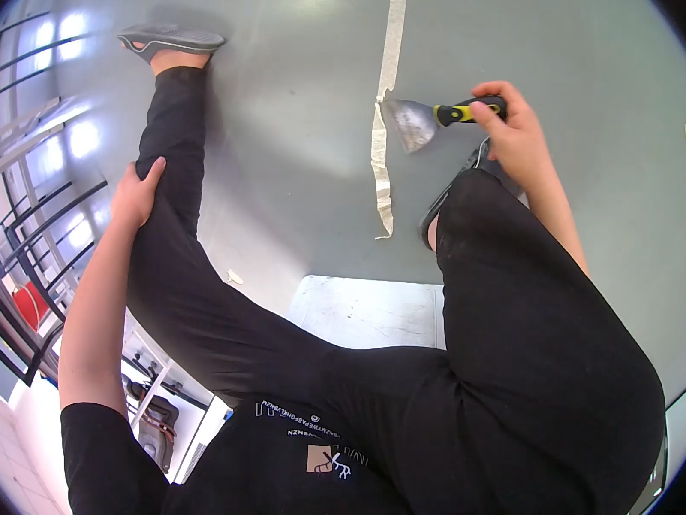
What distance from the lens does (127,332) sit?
1.085 m

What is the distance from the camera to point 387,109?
37.9 cm

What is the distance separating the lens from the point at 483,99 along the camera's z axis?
0.234 meters

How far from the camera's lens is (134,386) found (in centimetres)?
145.5

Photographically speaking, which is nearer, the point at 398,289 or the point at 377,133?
the point at 377,133

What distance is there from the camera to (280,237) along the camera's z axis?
0.608m

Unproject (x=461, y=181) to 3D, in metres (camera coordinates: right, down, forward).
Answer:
(0.152, -0.096, 0.303)

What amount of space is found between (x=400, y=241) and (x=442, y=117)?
278 mm

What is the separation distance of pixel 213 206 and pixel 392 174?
0.434 metres

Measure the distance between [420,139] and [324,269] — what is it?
0.383m

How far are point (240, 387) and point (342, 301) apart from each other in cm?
28.7

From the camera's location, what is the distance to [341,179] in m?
0.486

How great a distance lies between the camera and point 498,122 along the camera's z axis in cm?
22.6

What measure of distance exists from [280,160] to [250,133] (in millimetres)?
85

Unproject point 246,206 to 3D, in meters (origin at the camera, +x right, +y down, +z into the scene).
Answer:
(-0.222, -0.118, 0.574)

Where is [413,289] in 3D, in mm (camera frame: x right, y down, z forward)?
(157, 72, 573)

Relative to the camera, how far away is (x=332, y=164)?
472mm

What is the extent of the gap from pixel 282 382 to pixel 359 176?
1.220 feet

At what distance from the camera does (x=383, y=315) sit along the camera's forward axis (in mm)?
527
